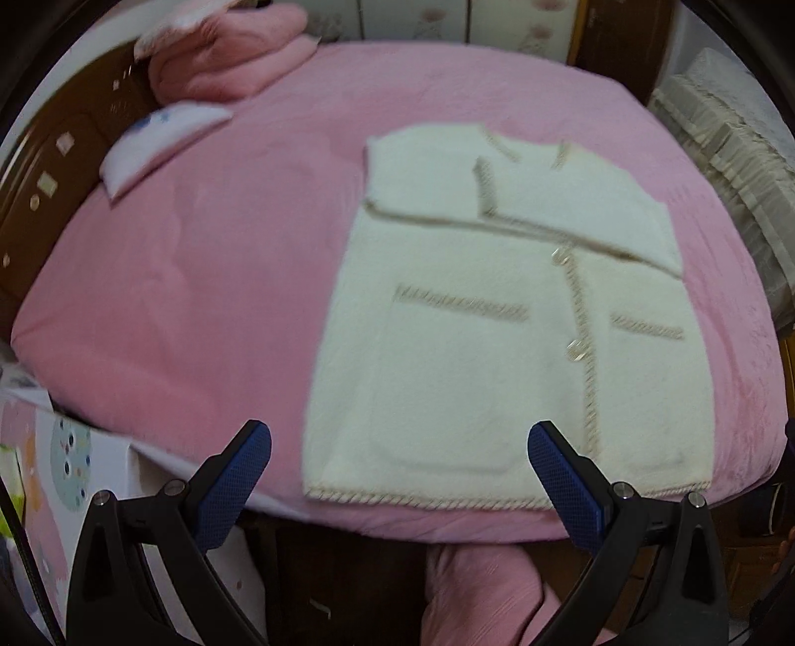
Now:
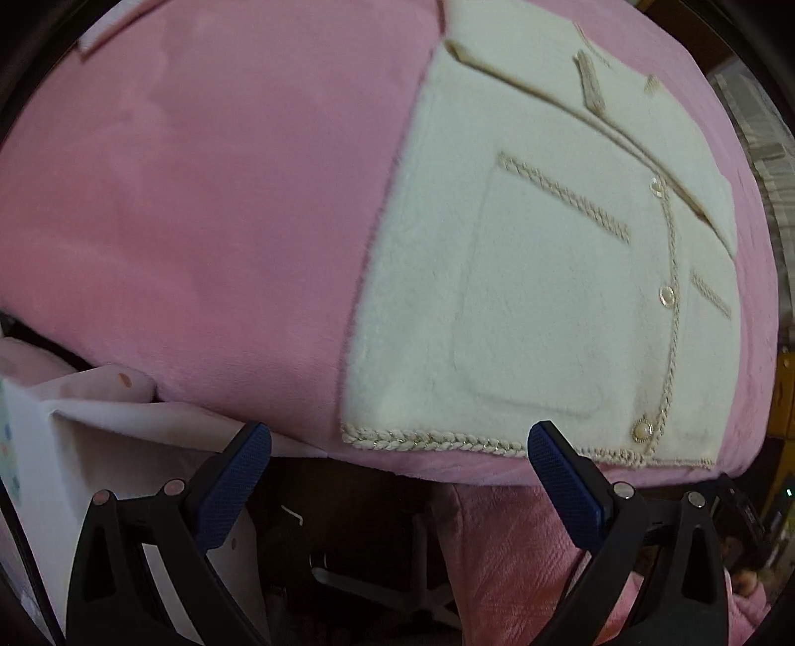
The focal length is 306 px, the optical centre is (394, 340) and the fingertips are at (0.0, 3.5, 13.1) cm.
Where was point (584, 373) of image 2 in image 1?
[489, 435]
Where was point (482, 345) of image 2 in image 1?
[390, 429]
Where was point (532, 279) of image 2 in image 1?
[426, 377]
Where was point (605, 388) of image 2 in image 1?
[515, 444]
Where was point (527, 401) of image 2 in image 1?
[437, 462]
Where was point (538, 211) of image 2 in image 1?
[429, 324]
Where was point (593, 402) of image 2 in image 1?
[504, 458]
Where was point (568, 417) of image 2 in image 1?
[483, 473]
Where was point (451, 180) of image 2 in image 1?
[361, 319]
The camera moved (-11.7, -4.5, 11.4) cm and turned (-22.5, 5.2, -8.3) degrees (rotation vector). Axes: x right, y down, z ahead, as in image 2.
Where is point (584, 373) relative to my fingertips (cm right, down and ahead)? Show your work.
Match in image 1: (489, 435)
Lens distortion: too large to triangulate
Depth ~ 26.1 cm
Right of the camera ~ 19.0 cm
Down from the camera ~ 3.4 cm
From the fingertips = (right, down, depth) - fingertips = (19.0, 3.4, 26.1) - (0.0, 3.5, 13.1) = (19.0, -0.1, 13.0) cm
Between the fingers? no
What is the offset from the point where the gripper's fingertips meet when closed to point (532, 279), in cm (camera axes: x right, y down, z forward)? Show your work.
Match in image 1: (426, 377)
Lens distortion: too large to triangulate
Depth ~ 25.5 cm
Right of the camera ~ 12.7 cm
Down from the camera ~ -5.6 cm
From the fingertips = (right, down, depth) - fingertips = (12.7, -5.6, 25.5) - (0.0, 3.5, 13.1) = (12.7, -9.1, 12.4) cm
Between the fingers? no
